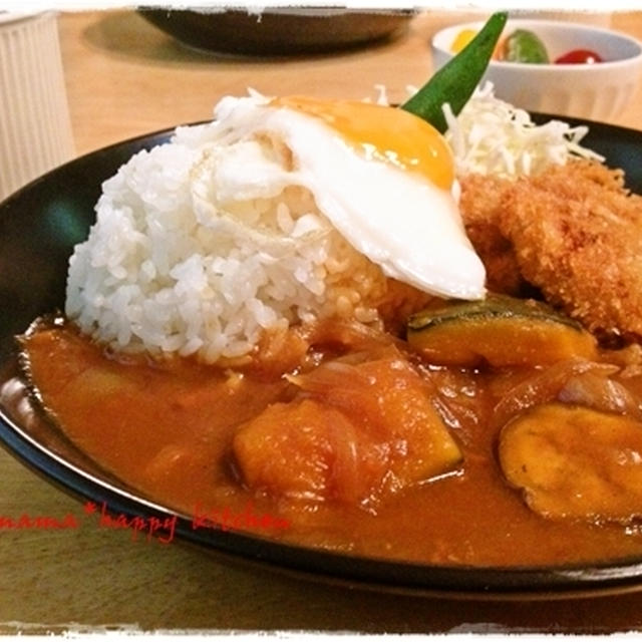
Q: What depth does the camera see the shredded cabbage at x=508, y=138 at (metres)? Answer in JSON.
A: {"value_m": 0.538}
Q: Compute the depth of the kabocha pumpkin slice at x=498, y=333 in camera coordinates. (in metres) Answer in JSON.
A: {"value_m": 0.421}
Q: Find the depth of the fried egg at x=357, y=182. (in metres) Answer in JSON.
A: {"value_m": 0.443}
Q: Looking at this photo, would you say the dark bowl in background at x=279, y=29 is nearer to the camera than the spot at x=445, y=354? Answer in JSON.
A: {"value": false}
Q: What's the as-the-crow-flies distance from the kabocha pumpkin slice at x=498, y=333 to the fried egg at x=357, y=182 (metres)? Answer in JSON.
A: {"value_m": 0.068}
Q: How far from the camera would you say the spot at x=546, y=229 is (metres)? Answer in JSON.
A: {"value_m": 0.444}
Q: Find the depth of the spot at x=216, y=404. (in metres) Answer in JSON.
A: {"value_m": 0.408}
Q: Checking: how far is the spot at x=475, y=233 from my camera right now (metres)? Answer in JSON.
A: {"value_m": 0.470}
